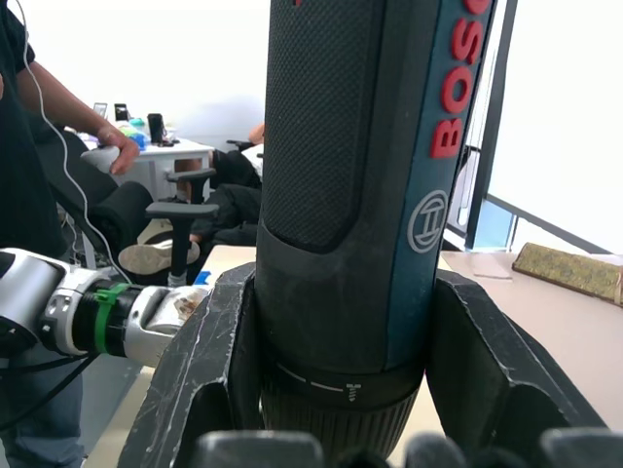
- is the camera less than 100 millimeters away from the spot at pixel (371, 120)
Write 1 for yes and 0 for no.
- 1
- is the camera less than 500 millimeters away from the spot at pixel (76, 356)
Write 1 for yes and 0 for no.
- 1
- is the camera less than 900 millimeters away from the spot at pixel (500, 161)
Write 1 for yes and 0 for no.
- 0
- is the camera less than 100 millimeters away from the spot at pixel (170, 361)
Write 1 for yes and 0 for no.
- 1
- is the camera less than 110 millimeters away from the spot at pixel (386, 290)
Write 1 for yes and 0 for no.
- 1
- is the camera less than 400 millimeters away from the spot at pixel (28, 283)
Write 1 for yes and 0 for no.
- 1
